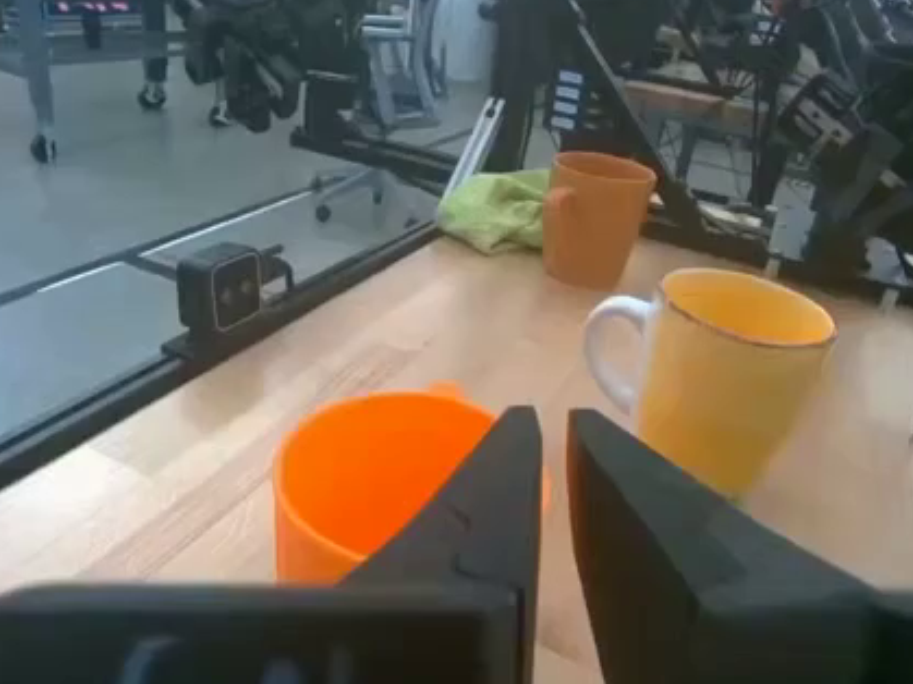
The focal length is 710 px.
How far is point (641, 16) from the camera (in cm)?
70.7
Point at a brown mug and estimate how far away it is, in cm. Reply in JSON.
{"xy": [600, 184], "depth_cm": 56.4}
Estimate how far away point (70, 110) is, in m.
4.048
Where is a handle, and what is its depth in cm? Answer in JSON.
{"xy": [619, 388], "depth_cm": 39.2}
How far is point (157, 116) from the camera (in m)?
4.177
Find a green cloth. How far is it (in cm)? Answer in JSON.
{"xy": [489, 212], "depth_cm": 66.3}
